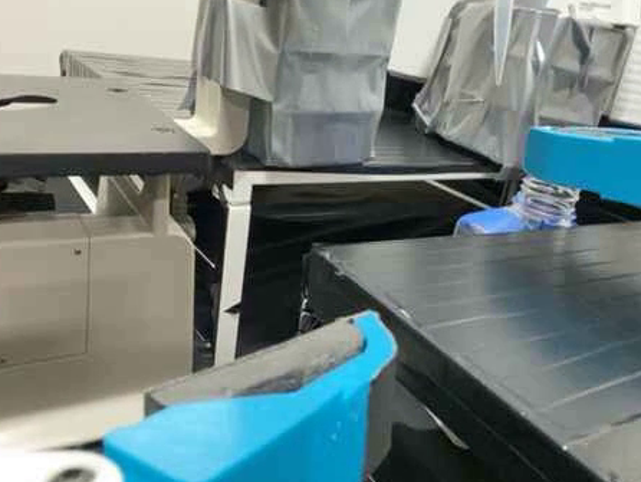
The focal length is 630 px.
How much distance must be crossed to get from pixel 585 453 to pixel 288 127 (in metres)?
0.265

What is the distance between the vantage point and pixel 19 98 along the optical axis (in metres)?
0.364

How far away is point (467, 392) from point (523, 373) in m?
0.020

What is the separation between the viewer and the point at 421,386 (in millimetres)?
230

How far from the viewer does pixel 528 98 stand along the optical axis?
0.464 m

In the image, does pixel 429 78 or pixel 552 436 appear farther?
pixel 429 78

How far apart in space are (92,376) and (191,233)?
0.343 feet

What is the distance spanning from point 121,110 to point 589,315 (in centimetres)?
27.6

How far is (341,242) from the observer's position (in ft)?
2.398

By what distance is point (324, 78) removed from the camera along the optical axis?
0.388m

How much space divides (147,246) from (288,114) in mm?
117

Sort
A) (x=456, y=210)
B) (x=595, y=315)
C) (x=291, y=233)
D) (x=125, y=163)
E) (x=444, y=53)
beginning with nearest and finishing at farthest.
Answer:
(x=595, y=315) → (x=125, y=163) → (x=444, y=53) → (x=291, y=233) → (x=456, y=210)

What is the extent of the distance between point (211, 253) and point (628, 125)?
0.362 metres

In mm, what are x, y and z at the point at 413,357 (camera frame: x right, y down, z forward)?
(34, 43, 233)

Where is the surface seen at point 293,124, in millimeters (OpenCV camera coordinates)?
(-17, -72, 390)

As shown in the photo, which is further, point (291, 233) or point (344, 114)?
point (291, 233)

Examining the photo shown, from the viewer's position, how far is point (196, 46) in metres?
0.402

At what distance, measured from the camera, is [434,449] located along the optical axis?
0.407m

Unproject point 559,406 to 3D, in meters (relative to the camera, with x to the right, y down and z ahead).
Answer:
(0.073, 0.051, 0.196)

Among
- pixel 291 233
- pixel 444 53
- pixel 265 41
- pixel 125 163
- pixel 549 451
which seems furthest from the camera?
pixel 291 233

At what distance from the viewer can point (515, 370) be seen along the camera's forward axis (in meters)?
0.213

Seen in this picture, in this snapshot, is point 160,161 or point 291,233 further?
point 291,233

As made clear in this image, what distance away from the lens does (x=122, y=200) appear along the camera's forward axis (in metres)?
0.393
